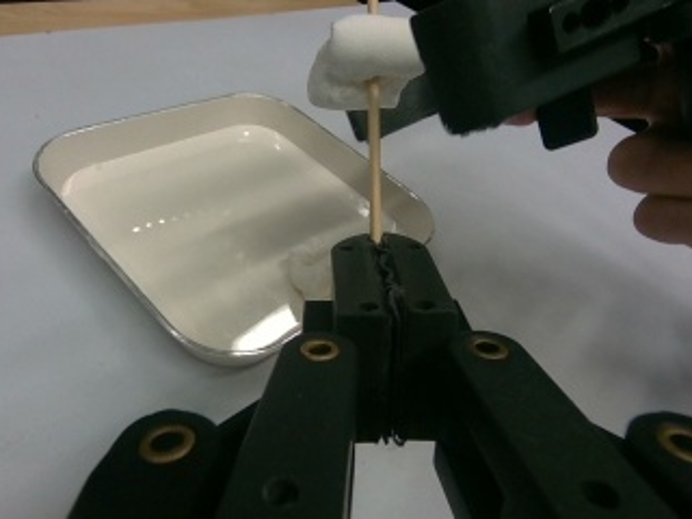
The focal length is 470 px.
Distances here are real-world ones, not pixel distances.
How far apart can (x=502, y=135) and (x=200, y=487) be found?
0.386 m

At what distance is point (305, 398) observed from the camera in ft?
0.206

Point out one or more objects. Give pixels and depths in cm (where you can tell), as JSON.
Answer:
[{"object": "tray", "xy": [197, 204], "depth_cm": 22.8}, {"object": "white marshmallow", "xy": [364, 59], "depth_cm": 11.7}, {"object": "thin wooden skewer", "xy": [373, 163]}]

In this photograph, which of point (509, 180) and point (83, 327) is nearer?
point (83, 327)

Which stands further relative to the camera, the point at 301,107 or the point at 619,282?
the point at 301,107

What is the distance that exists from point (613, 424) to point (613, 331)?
0.200 feet

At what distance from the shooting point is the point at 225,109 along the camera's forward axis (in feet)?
0.896

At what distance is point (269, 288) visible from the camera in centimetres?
20.5

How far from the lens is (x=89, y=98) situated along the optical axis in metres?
0.267

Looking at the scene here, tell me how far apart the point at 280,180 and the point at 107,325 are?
0.123 metres

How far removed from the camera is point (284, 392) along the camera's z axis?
64 mm

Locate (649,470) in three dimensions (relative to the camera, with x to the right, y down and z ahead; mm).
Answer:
(35, 24, 55)

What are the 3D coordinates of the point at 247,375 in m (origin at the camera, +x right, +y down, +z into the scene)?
(-0.037, 0.044, 0.175)

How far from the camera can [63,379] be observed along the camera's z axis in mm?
155

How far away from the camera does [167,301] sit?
0.186 metres

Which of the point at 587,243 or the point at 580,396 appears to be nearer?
the point at 580,396

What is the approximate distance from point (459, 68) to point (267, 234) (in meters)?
0.156

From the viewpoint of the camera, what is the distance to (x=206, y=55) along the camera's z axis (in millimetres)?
342
